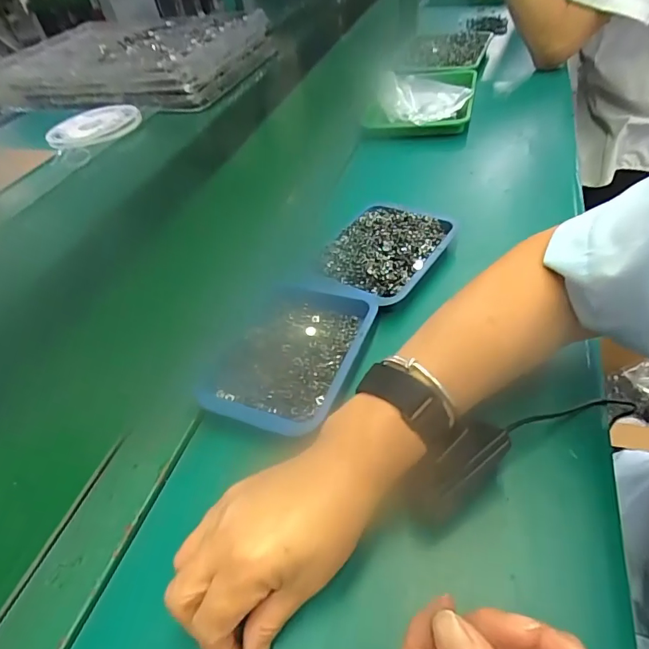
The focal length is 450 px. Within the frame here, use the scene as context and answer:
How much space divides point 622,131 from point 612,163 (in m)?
0.067

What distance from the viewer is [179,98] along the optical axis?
89.5cm

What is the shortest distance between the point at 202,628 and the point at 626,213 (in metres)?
0.311

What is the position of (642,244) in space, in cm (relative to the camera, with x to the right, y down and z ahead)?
(16.6, -4.2, 23.4)

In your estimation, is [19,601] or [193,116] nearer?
[19,601]

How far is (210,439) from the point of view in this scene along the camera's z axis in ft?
1.241

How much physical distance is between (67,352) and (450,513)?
2.609ft

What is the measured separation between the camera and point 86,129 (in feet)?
2.809

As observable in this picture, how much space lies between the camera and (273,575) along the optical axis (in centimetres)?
22.1

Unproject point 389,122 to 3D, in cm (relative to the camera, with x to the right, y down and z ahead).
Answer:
(10.3, -32.1, 71.5)

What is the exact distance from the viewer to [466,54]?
2.855ft

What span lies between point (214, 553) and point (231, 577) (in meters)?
0.018

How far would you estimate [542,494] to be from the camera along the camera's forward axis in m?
0.296

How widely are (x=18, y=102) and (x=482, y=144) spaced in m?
1.055

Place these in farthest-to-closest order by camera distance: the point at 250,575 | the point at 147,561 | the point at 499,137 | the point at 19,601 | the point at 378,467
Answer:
the point at 499,137 → the point at 147,561 → the point at 19,601 → the point at 378,467 → the point at 250,575

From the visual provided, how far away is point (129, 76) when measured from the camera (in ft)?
2.979

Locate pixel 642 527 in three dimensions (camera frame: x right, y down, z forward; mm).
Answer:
(258, 165, 365)

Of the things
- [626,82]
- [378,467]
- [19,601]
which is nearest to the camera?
[378,467]

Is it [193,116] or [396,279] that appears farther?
[193,116]

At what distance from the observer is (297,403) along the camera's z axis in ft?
1.169

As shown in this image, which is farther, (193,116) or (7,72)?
(7,72)

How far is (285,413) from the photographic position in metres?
0.352

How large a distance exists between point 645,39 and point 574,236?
2.628 ft
